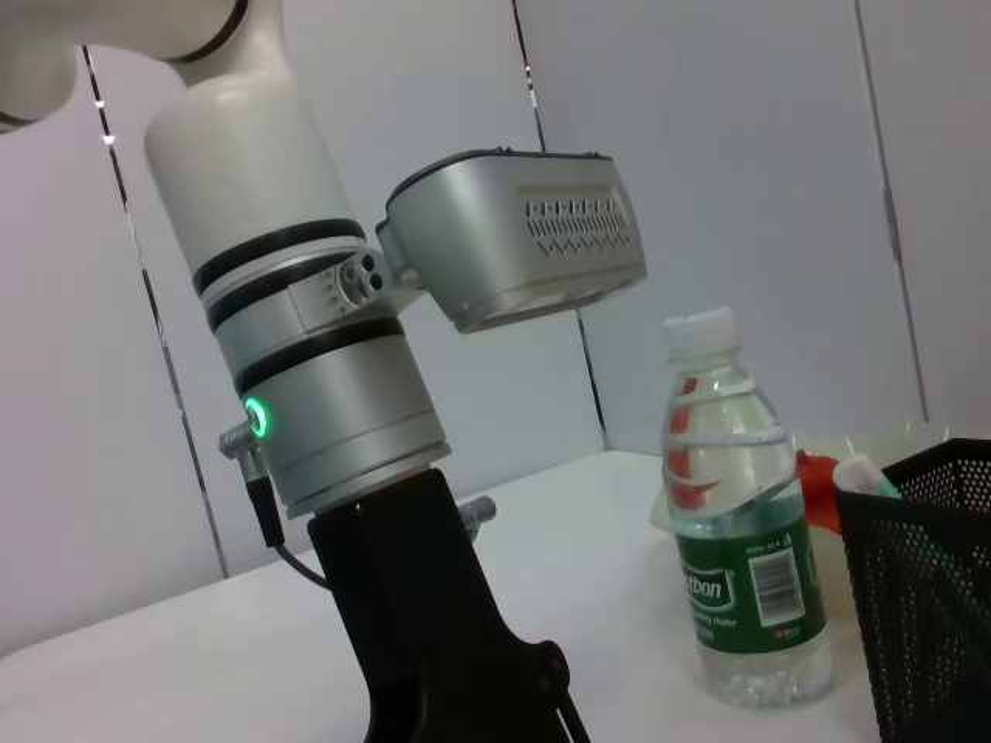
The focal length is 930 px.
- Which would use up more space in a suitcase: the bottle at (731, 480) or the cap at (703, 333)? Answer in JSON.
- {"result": "the bottle"}
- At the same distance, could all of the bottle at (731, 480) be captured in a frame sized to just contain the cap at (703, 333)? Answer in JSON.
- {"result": "no"}
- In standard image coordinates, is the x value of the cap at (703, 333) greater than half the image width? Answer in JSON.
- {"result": "yes"}
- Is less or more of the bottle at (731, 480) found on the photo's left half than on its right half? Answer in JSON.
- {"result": "less"}
